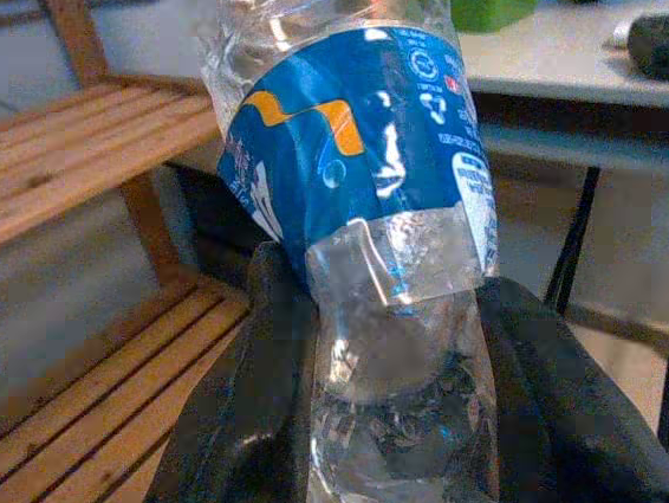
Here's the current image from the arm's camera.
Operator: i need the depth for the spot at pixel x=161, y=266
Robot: Roughly 103.5 cm
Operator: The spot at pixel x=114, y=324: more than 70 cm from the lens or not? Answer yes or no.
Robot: Yes
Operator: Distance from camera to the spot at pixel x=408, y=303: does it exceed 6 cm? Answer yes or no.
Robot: Yes
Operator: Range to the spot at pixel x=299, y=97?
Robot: Roughly 8.9 cm
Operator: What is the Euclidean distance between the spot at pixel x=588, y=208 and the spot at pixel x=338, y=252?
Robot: Roughly 78.3 cm
